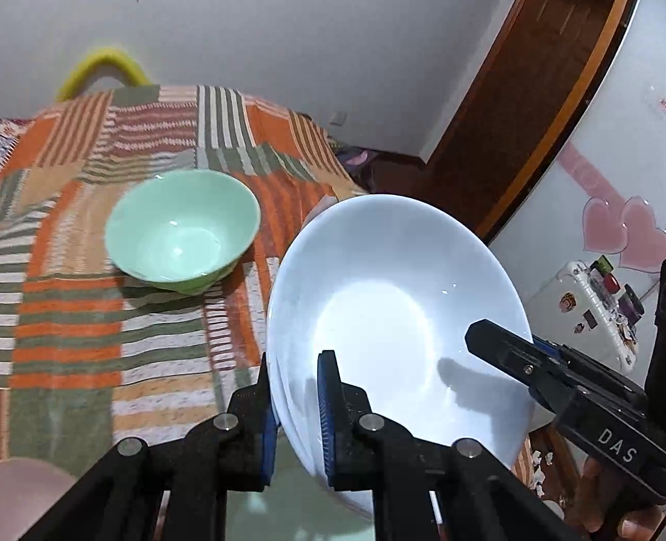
Euclidean distance the white bowl at (393, 308) to the point at (477, 103): 218 centimeters
Euclidean distance the point at (123, 329) to the point at (295, 512): 21 centimeters
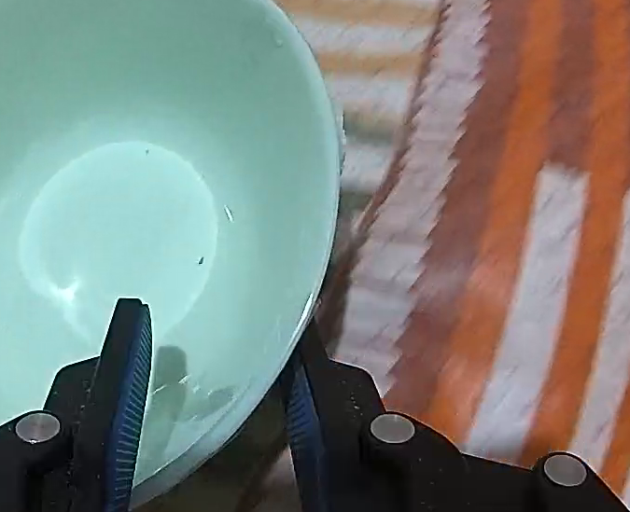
Euclidean distance the point at (184, 169) to the point at (316, 159): 6 centimeters
Euclidean distance the point at (119, 252) to the point at (629, 489): 15 centimeters
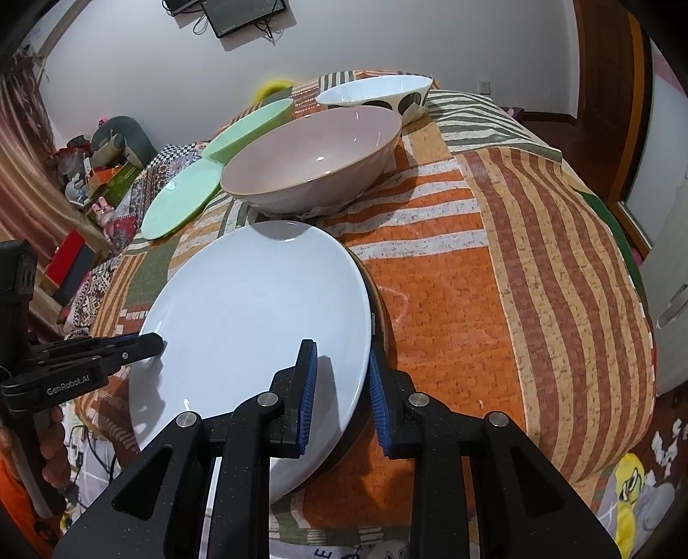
Euclidean distance the large white plate at (258, 327) to the green plate at (180, 202): 33 centimeters
Euclidean distance the point at (448, 106) to the pinkish-brown bowl at (318, 159): 19 centimeters
